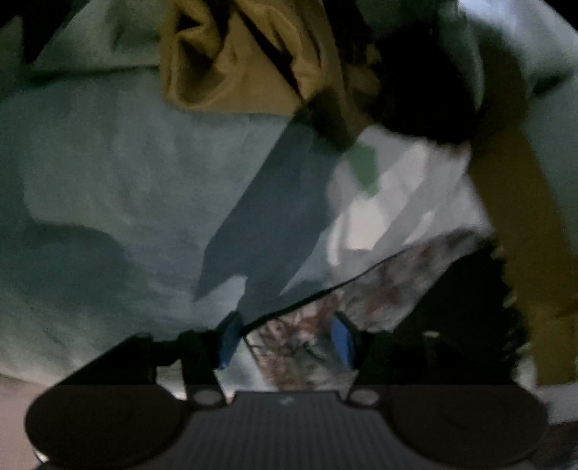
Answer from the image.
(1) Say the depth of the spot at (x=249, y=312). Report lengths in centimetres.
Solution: Looks like 15.7 cm.
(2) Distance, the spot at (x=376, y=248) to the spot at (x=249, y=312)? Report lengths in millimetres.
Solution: roughly 144 mm
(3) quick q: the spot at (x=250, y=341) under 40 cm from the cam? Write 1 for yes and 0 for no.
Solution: 1
